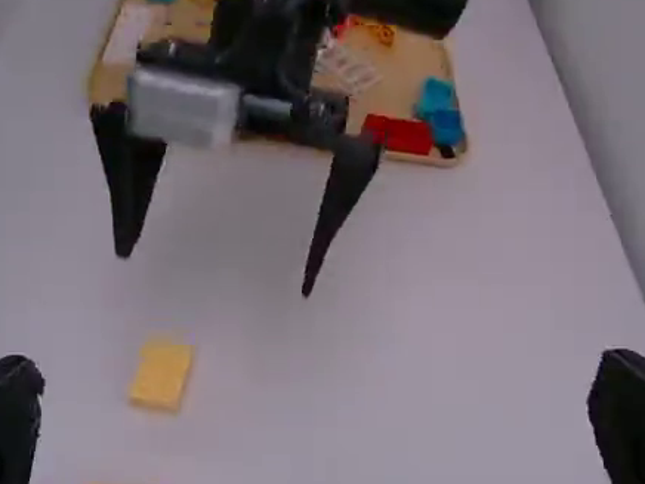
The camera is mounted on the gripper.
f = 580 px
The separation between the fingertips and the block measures 322 millimetres.
